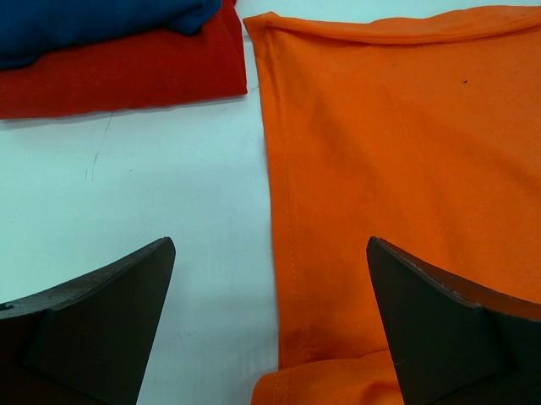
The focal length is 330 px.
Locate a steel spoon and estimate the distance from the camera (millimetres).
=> This image doesn't seem to have a steel spoon in it.
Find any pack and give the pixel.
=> This photo doesn't show any pack.
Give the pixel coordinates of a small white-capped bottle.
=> I don't see a small white-capped bottle.
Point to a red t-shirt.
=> (127,76)
